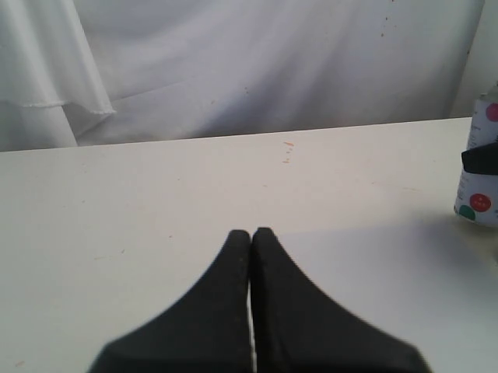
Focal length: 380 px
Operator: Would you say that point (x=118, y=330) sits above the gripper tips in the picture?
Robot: no
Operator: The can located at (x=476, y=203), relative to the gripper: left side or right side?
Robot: right
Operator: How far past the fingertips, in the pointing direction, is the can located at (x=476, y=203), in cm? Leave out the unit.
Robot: 24.2
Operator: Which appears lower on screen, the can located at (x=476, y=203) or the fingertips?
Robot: the fingertips
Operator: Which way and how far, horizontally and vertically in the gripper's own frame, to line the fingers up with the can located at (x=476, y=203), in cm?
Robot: 22.2 to the right / 9.3 down
